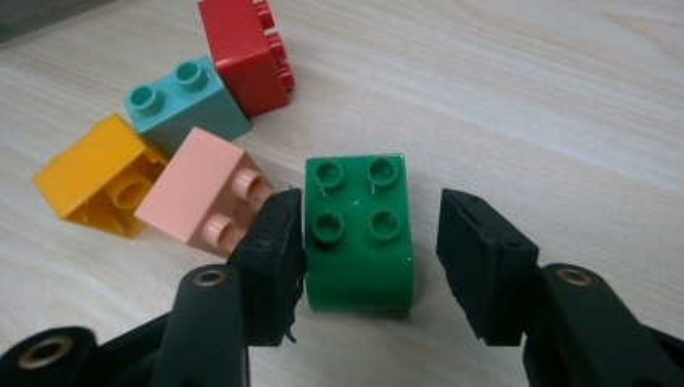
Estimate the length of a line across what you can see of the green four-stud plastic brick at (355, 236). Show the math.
Physical span ≈ 2.6 cm
Edges: (306, 239), (411, 234)
Span in pixels = √((411 − 306)² + (239 − 234)²) = 105 px
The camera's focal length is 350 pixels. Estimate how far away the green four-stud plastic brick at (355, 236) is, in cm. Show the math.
Depth = focal length × physical span ÷ span in pixels = 350 × 2.6 ÷ 105 = 8.7 cm
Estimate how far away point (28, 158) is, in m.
0.146
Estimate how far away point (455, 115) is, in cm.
13.6
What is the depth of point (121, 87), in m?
0.154
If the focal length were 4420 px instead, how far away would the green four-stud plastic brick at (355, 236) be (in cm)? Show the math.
Depth = focal length × physical span ÷ span in pixels = 4420 × 2.6 ÷ 105 = 109.4 cm
